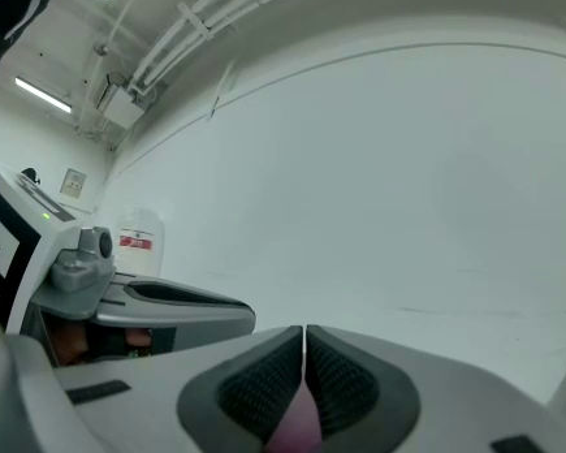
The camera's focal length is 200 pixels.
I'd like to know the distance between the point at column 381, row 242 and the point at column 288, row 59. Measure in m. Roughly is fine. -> approximately 1.39 m
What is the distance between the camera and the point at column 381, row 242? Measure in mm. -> approximately 500 mm
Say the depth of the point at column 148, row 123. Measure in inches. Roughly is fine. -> approximately 104 in
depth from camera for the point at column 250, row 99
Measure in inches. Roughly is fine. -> approximately 44 in
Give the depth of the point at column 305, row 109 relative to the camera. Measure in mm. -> approximately 820 mm
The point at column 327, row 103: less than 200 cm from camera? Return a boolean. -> true
